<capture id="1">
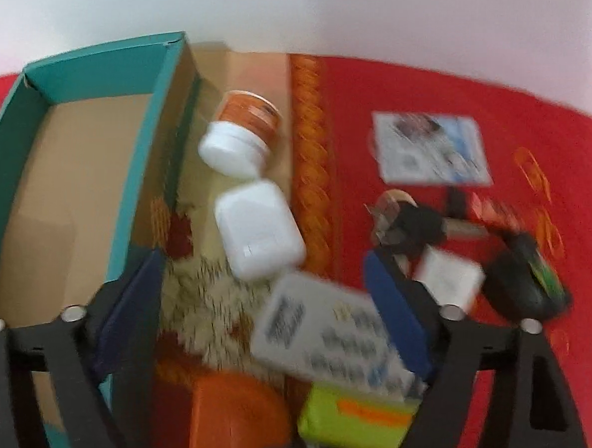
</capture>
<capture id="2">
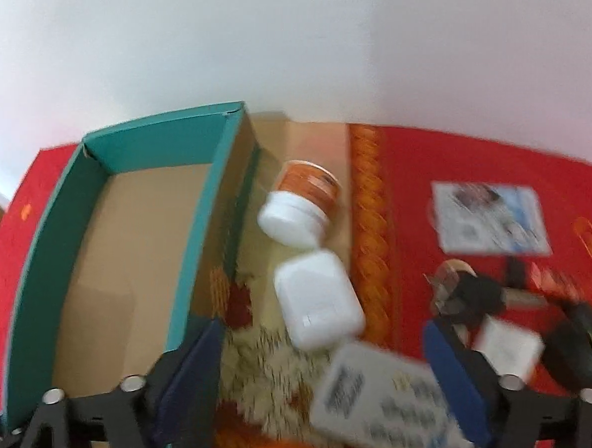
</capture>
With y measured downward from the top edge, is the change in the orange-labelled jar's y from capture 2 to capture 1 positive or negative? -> negative
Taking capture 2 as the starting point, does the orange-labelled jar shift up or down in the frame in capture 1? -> up
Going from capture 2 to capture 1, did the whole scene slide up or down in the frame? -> up
